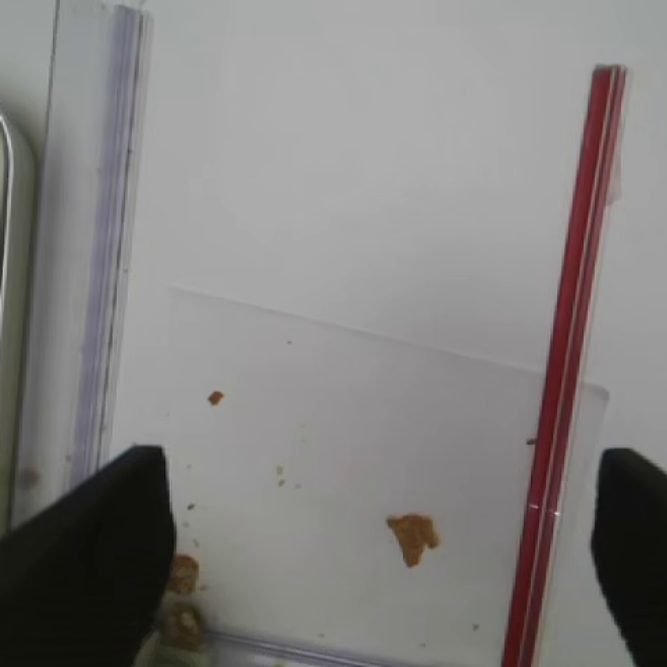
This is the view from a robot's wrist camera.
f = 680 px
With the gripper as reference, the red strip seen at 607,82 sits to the right.
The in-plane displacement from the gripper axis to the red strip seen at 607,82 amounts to 7 centimetres to the right and 6 centimetres up.
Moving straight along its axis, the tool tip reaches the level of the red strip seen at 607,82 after 13 centimetres.
